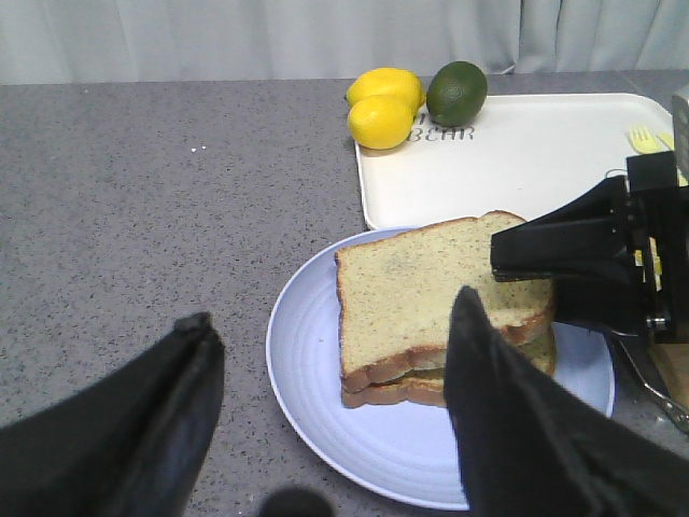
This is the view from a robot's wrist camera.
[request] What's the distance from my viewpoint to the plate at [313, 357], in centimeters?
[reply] It's about 36.7 cm away.
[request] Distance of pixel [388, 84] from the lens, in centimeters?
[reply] I'd estimate 58.5 cm.
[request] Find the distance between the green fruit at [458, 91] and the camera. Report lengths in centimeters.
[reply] It's about 58.9 cm away.
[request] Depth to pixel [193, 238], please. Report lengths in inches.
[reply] Depth: 18.6 in.
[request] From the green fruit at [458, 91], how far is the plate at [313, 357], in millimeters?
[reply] approx 362 mm
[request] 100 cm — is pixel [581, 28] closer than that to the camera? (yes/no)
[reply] Yes
